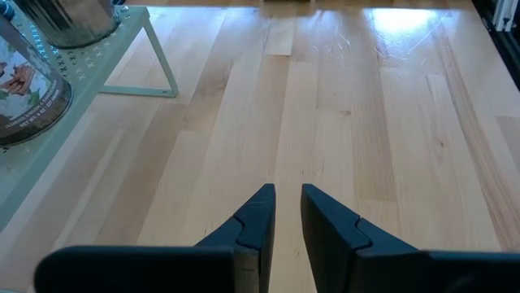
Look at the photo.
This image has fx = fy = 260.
**Is the silver-lidded jar @ [75, 23] at a distance of less than 0.4 m from the tips of the gripper fingers?**
yep

